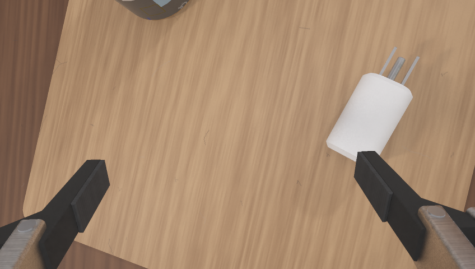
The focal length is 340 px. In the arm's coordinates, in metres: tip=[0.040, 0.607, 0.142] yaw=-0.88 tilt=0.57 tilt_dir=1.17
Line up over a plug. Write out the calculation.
Plug: pixel (372, 112)
Spot straight below the gripper: (272, 161)
Gap right in the picture ≈ 0.061 m
Gap up in the picture ≈ 0.026 m
Picture right, in the arm's axes = (cos(yaw), sin(yaw)) = (cos(-0.88), sin(-0.88)) = (0.637, -0.771)
Picture up, in the arm's axes = (-sin(yaw), cos(yaw)) = (0.771, 0.637)
Move = gap right · picture right + gap up · picture up = 0.061 · (0.637, -0.771) + 0.026 · (0.771, 0.637) = (0.059, -0.030) m
Target = tip + move = (0.040, 0.607) + (0.059, -0.030) = (0.099, 0.577) m
Distance to move = √(0.059² + (-0.030)²) = 0.066 m
Lined up to begin with (within 0.02 m)? 0.066 ≥ 0.02, so no
